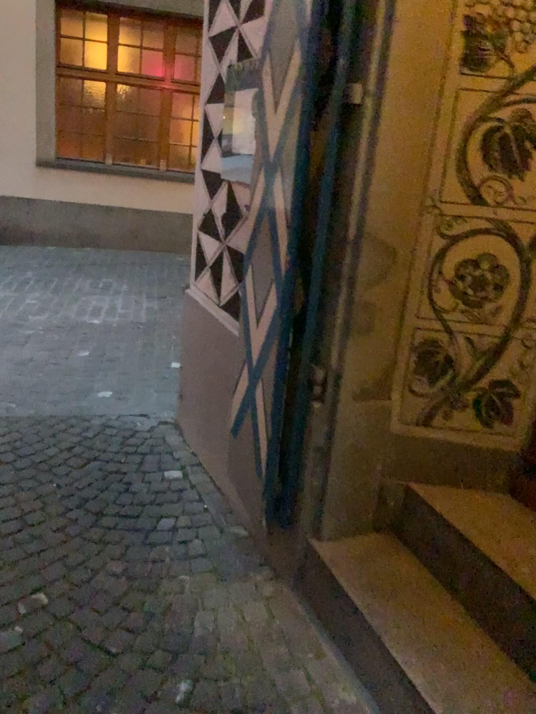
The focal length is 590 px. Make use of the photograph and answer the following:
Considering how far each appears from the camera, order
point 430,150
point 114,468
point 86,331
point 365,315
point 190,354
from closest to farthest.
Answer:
point 430,150
point 365,315
point 114,468
point 190,354
point 86,331

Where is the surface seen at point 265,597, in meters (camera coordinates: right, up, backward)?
(-0.01, -0.76, -1.83)

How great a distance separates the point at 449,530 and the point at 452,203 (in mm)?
894

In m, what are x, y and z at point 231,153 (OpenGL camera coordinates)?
(-0.14, 0.76, -2.29)

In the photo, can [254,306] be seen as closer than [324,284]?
No

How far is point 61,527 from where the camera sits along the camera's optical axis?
217 cm

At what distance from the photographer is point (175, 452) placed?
278cm

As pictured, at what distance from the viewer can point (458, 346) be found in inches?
66.5

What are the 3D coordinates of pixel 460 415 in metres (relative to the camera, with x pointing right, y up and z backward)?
(0.57, -0.20, -1.75)

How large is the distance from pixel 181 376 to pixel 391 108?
179 centimetres

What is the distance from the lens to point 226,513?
7.50 feet

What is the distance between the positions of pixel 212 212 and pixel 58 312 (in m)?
2.84

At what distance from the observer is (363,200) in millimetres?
1525

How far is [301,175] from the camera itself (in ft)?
5.19

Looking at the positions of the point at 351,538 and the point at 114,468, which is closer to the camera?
the point at 351,538

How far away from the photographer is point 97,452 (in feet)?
9.01

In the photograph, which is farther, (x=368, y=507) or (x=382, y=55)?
(x=368, y=507)

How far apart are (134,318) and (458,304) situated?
3634mm

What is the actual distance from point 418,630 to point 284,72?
1.48 meters

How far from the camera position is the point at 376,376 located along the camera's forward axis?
171 centimetres

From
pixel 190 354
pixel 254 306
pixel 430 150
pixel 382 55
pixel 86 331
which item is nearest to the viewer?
pixel 382 55

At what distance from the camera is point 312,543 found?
1804 mm

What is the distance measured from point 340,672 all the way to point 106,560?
0.87m
